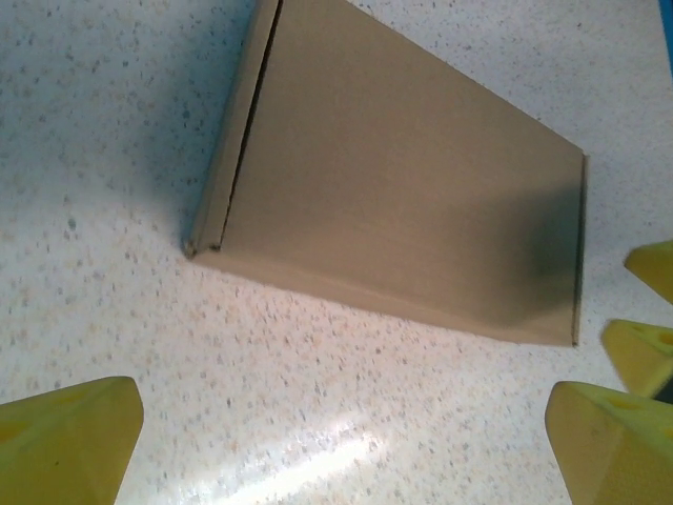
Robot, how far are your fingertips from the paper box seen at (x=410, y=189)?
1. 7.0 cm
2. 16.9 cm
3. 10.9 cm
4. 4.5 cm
2
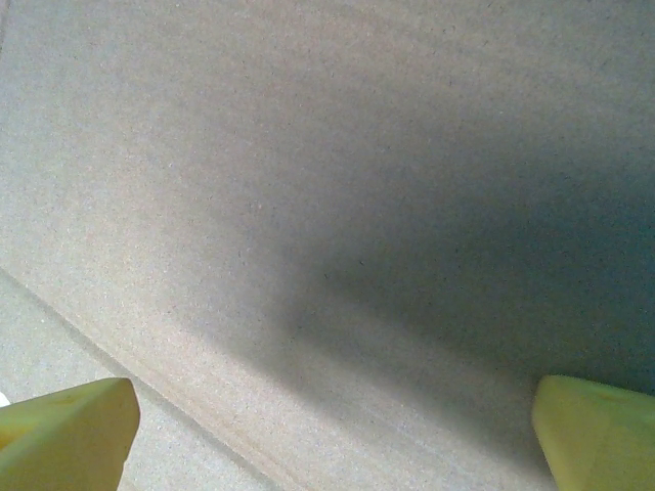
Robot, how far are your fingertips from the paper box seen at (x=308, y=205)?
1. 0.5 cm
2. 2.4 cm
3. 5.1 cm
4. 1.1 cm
3
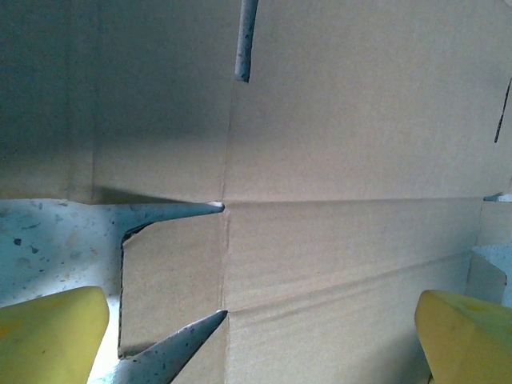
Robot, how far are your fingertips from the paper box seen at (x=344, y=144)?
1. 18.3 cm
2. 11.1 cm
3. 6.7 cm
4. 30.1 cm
2
